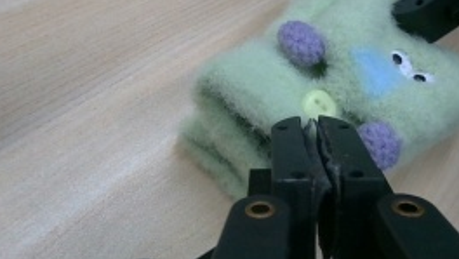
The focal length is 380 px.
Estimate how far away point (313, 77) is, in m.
0.125
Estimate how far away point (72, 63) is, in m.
0.139
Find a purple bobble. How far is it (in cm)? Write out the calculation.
Pixel: (299, 39)
Edges: (284, 22), (317, 63)
Span in the image = sqrt((317 - 284)**2 + (63 - 22)**2) = 53 px
True span ~ 1.7 cm
Distance = focal length * true span / span in the image = 380 * 1.7 / 53 = 12.2 cm
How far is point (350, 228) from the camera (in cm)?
7.4
